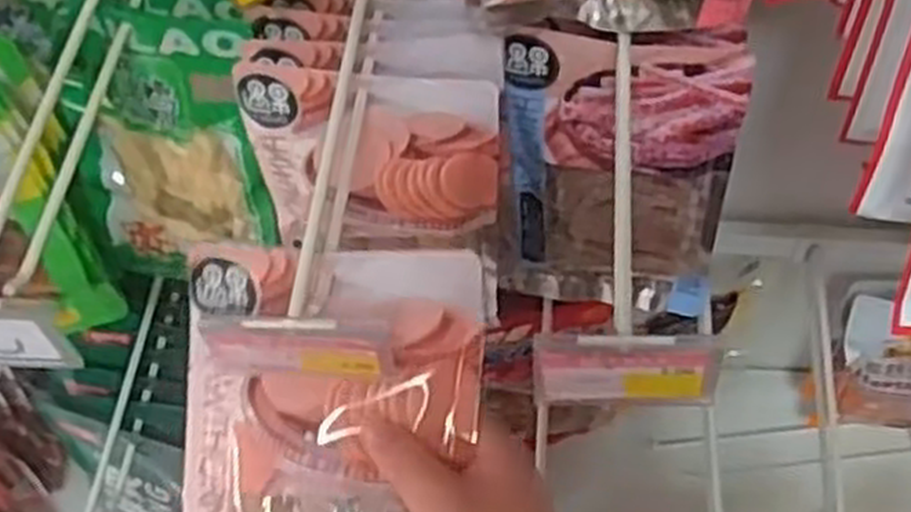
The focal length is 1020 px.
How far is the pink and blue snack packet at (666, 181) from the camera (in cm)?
68.3
